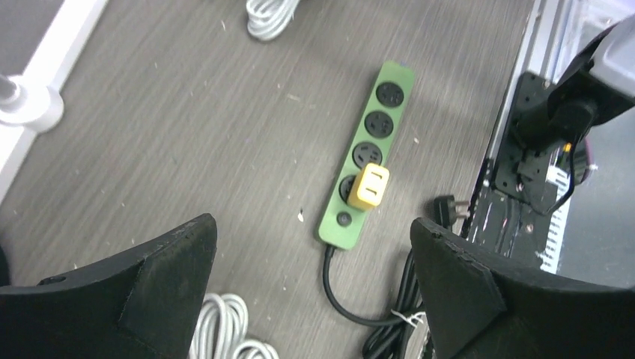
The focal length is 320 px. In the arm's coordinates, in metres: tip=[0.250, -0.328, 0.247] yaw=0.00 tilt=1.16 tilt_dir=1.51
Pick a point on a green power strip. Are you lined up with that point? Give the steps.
Green power strip: pixel (340, 224)
Spot straight below the gripper: (286, 252)
Error right in the picture ~ 0.056 m
Error up in the picture ~ 0.029 m
Picture right, in the arm's axes = (cos(yaw), sin(yaw)) = (cos(0.00), sin(0.00)) = (1.000, 0.000)
Picture up, in the arm's axes = (-sin(yaw), cos(yaw)) = (0.000, 1.000)
Move = error right * picture right + error up * picture up = 0.056 * (1.000, 0.000) + 0.029 * (0.000, 1.000) = (0.056, 0.029) m
Target = tip + move = (0.250, -0.328) + (0.056, 0.029) = (0.306, -0.299) m
Length of the move = sqrt(0.056**2 + 0.029**2) = 0.063 m
Lined up (within 0.02 m)? 0.063 >= 0.02, so no
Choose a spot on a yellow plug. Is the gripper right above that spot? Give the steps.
Yellow plug: pixel (371, 179)
Spot straight below the gripper: (286, 252)
Error right in the picture ~ 0.079 m
Error up in the picture ~ 0.067 m
Picture right, in the arm's axes = (cos(yaw), sin(yaw)) = (cos(0.00), sin(0.00)) = (1.000, 0.000)
Picture up, in the arm's axes = (-sin(yaw), cos(yaw)) = (0.000, 1.000)
Move = error right * picture right + error up * picture up = 0.079 * (1.000, 0.000) + 0.067 * (0.000, 1.000) = (0.079, 0.067) m
Target = tip + move = (0.250, -0.328) + (0.079, 0.067) = (0.329, -0.261) m
Length of the move = sqrt(0.079**2 + 0.067**2) = 0.104 m
Lined up (within 0.02 m)? 0.104 >= 0.02, so no
